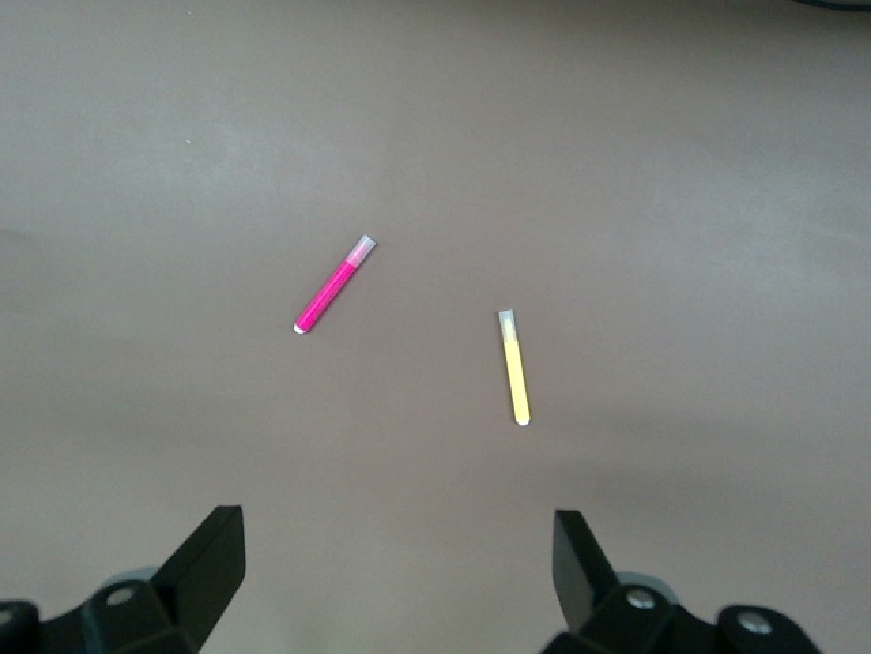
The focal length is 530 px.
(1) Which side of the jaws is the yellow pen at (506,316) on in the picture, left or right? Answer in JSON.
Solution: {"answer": "right"}
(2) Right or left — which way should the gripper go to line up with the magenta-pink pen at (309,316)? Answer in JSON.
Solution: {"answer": "left"}
